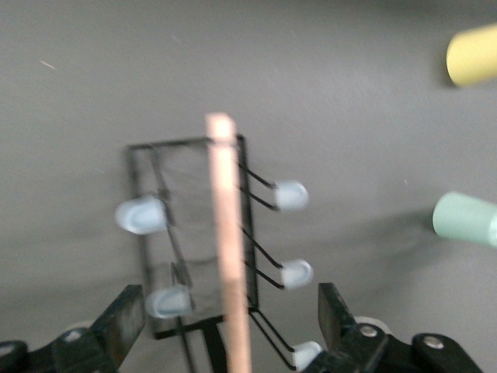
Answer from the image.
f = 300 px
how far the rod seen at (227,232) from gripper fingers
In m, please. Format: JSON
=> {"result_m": 0.073}
